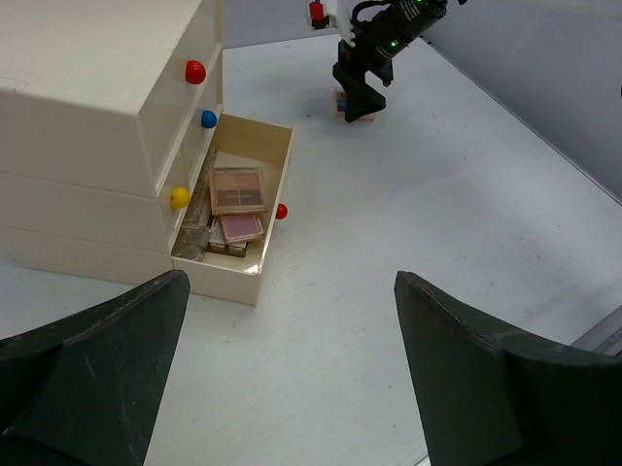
In top-left-origin pixel coordinates, is the y of the palette @ (236,188) minus the y of the blue knob @ (208,116) positive or negative?
Positive
Scanning this photo from bottom to top, which do you reach first, the palette @ (236,188) or the red knob @ (195,70)?
The palette
Is the red knob @ (195,70) less or more of a hazard to an arm working on the right side of the view than to one on the left?
Less
